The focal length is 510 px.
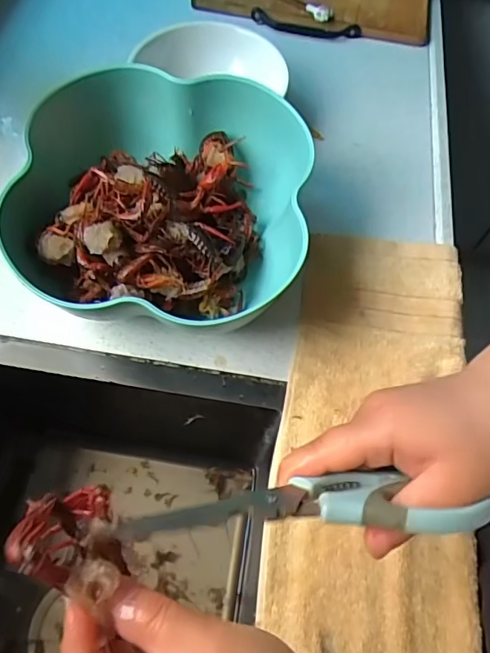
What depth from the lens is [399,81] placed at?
63.1cm

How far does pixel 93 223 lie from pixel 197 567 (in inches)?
14.57

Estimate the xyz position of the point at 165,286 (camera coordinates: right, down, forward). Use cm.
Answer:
(-6.4, -3.2, 41.1)

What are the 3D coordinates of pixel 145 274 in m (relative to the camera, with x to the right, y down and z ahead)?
(-0.079, -0.041, 0.408)

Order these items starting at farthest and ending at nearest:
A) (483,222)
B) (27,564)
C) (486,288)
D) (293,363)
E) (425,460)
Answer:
(486,288)
(483,222)
(293,363)
(425,460)
(27,564)

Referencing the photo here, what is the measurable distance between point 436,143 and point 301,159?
22.4 centimetres

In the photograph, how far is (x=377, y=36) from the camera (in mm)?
656

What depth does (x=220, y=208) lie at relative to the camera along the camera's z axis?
0.456m

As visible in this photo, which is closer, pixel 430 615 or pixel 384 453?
pixel 384 453

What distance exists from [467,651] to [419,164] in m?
0.460

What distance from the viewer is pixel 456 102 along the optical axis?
103.5cm

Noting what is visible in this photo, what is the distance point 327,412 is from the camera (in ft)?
1.390

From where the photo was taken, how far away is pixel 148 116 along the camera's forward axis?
19.04 inches

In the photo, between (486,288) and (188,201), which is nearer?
(188,201)

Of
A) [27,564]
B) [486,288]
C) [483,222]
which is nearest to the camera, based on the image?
[27,564]

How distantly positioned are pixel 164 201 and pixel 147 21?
358 mm

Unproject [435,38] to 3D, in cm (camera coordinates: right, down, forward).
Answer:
(24.4, -36.9, 67.6)

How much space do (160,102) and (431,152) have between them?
305 millimetres

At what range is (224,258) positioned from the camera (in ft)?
1.408

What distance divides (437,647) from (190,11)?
711mm

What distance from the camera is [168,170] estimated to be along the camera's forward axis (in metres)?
0.445

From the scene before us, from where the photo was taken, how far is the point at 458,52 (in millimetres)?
920

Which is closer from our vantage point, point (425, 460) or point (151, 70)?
point (425, 460)
